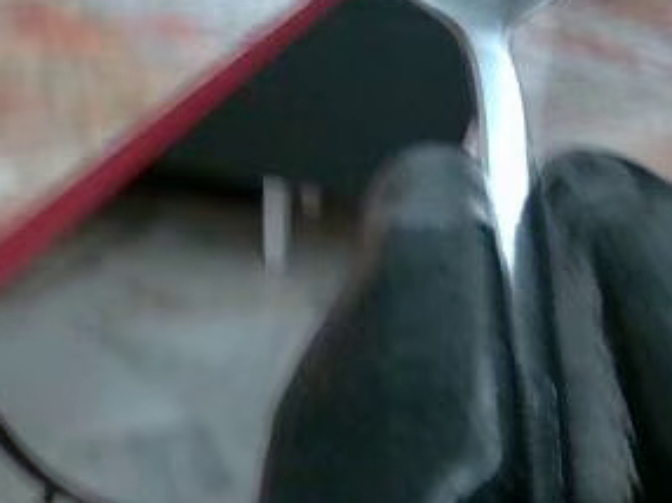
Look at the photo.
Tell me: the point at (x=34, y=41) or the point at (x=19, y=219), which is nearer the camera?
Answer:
The point at (x=19, y=219) is closer to the camera.
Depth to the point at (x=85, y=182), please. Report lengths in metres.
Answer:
The depth is 0.396m.
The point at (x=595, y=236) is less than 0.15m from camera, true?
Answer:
yes
